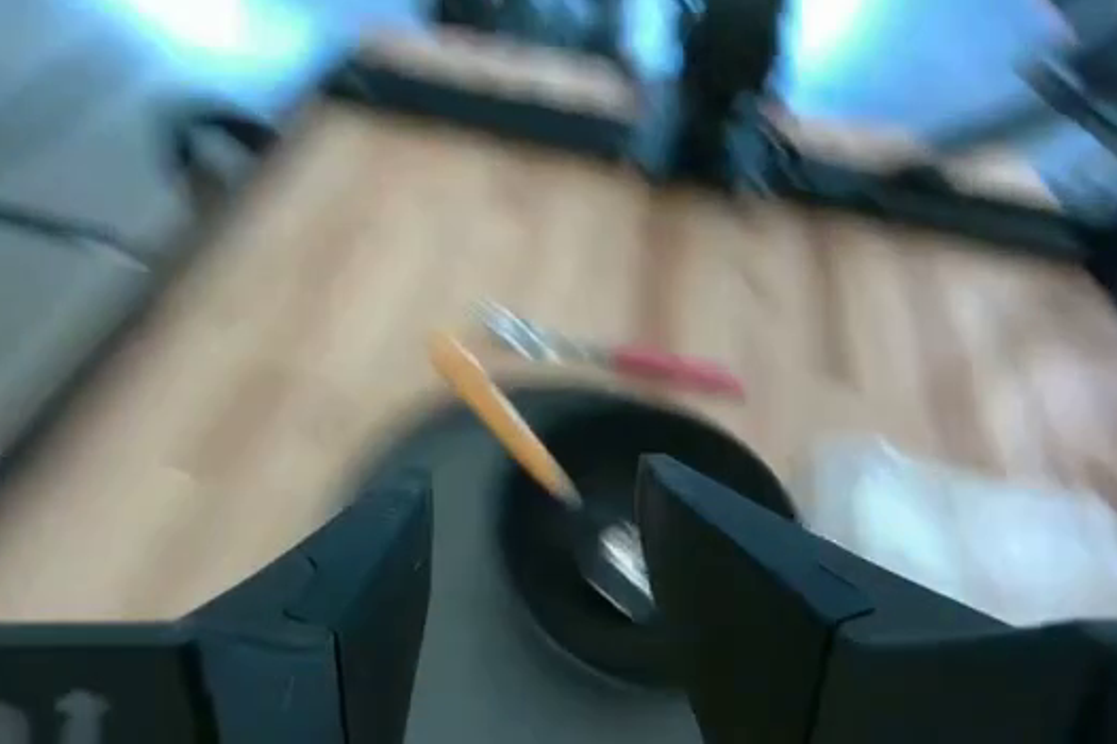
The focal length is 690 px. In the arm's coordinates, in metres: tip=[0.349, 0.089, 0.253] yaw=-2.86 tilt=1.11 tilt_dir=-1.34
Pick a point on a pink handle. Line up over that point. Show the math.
Pink handle: at (643, 362)
Spot straight below the gripper: below the picture
Gap right in the picture ≈ 0.136 m
Gap up in the picture ≈ 0.276 m
Picture right, in the arm's axes = (cos(yaw), sin(yaw)) = (cos(-2.86), sin(-2.86)) = (-0.961, -0.278)
Picture up, in the arm's axes = (-sin(yaw), cos(yaw)) = (0.278, -0.961)
Move = gap right × picture right + gap up × picture up = 0.136 × (-0.961, -0.278) + 0.276 × (0.278, -0.961) = (-0.054, -0.303) m
Goal = tip + move = (0.349, 0.089) + (-0.054, -0.303) = (0.295, -0.214) m
Length of the move = √((-0.054)² + (-0.303)²) = 0.308 m
Lined up already (within 0.02 m)? 0.308 ≥ 0.02, so no
